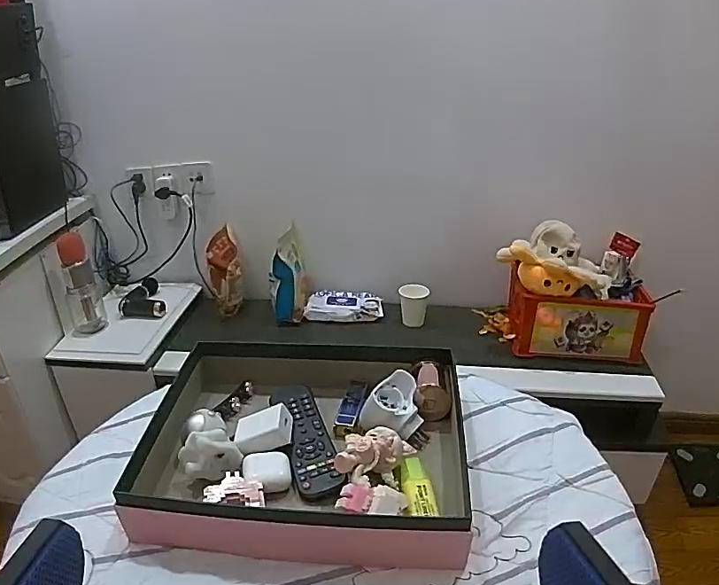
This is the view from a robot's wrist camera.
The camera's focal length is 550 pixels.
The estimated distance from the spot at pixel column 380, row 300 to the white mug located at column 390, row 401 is 894 mm.
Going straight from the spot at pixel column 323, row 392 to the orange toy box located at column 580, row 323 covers 797 mm.
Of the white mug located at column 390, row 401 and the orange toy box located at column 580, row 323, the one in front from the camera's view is the white mug.
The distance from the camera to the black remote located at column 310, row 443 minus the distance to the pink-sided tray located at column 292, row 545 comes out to 109 mm.
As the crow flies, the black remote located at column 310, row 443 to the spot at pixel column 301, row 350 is 117 mm.
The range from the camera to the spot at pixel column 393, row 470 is 467 mm.
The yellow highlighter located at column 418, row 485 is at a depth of 439 mm.
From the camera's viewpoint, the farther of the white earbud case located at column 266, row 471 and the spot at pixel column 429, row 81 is the spot at pixel column 429, row 81.
